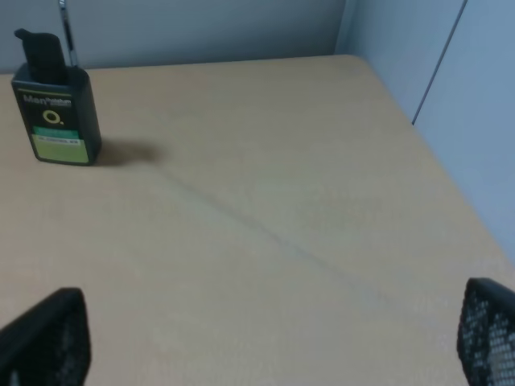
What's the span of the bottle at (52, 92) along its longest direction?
5.3 in.

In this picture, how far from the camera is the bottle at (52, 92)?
18.1 in.

